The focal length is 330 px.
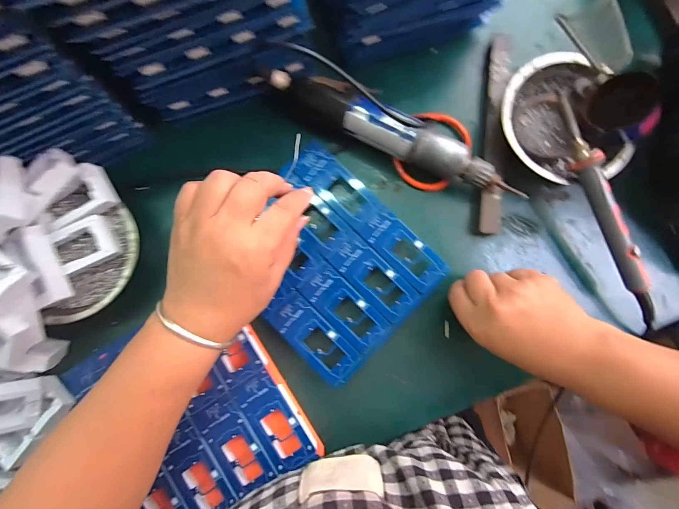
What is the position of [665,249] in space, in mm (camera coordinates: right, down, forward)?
(352, -5, 355)

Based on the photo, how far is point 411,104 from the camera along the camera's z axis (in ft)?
1.172

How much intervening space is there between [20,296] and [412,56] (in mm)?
429

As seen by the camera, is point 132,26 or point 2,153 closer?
point 132,26

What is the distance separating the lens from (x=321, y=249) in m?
0.327

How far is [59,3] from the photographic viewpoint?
200mm

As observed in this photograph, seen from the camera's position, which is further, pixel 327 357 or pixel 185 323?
pixel 327 357

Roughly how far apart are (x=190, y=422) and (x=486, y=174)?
0.363 m

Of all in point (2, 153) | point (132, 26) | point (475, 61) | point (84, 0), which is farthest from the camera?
point (475, 61)

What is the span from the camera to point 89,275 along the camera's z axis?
1.028 ft

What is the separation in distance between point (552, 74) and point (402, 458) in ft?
1.265

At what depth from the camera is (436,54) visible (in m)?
0.365

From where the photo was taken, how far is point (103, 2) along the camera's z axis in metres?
0.214

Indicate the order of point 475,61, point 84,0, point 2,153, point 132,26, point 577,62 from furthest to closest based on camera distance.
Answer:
point 475,61 > point 577,62 > point 2,153 > point 132,26 > point 84,0

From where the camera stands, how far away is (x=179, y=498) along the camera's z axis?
294 millimetres

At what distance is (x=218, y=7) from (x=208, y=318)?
0.778ft

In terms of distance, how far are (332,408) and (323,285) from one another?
4.90 inches

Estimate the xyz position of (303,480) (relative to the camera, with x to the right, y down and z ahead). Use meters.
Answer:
(-0.026, 0.161, 0.235)

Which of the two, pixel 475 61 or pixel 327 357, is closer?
pixel 327 357

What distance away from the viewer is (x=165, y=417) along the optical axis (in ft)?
0.775

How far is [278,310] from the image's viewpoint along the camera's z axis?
0.322m

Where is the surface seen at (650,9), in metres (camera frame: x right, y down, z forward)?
(0.352, -0.277, 0.372)

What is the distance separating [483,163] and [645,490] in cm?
98.6
